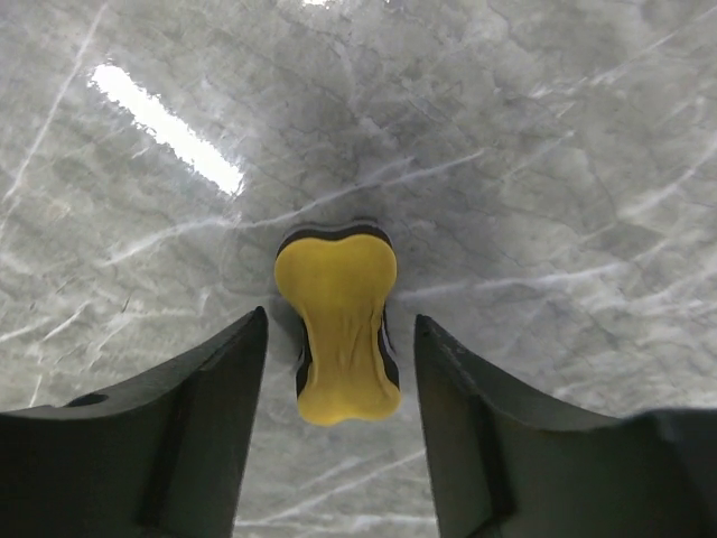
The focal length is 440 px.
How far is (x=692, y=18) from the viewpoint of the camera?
12.4 centimetres

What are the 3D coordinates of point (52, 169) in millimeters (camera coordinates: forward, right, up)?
(137, -96, 32)

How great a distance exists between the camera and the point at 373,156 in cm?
13.8

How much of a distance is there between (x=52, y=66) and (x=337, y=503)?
208 mm

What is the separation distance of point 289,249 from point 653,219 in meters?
0.125

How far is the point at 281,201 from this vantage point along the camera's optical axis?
0.471ft

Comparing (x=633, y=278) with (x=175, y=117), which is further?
(x=633, y=278)

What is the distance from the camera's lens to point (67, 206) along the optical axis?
0.142 meters

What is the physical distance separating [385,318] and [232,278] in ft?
0.189

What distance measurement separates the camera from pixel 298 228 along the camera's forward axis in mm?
147

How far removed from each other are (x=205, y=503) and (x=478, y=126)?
0.125 meters

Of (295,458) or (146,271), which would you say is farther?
(295,458)

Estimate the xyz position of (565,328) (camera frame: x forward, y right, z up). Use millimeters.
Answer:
(170, 81, -22)

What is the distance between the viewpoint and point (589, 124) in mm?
136

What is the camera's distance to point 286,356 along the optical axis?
172 millimetres

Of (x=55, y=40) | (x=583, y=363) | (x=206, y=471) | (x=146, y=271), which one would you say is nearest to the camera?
(x=206, y=471)

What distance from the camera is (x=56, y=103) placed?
0.421 ft

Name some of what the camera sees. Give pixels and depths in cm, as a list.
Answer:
- yellow eraser [336,280]: 13.6 cm
